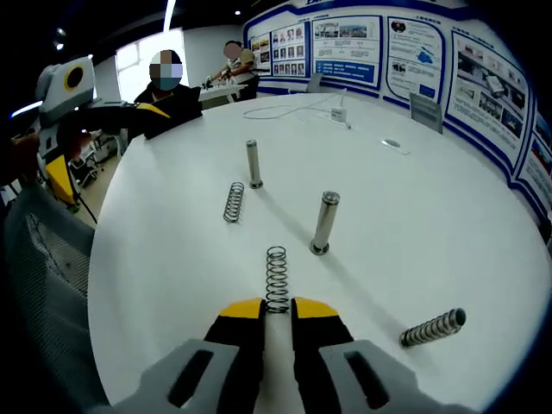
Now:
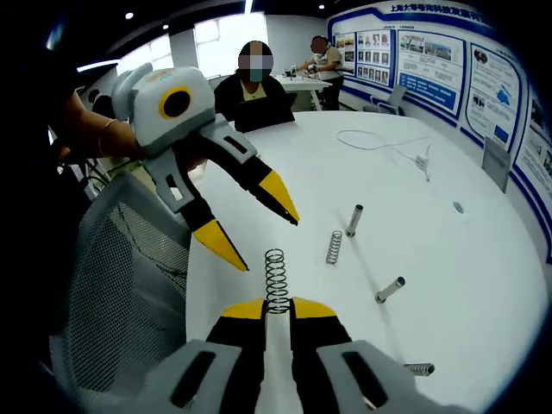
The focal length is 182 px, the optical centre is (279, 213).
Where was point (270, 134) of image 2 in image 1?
[176, 131]
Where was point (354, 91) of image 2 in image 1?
[272, 90]
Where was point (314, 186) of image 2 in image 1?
[214, 157]
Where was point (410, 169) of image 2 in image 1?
[326, 124]
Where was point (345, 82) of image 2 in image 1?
[262, 83]
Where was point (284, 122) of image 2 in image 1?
[192, 119]
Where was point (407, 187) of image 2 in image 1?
[325, 136]
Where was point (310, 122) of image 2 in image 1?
[219, 113]
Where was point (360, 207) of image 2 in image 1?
[254, 143]
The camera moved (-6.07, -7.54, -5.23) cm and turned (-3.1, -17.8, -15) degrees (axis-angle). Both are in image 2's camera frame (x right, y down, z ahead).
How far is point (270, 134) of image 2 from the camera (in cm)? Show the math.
Match in image 1: (176, 131)
Lens distortion: too large to triangulate
Estimated depth ~ 56.6 cm
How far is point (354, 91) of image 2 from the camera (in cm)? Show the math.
Match in image 1: (272, 90)
Lens distortion: too large to triangulate
Estimated depth ~ 299.0 cm
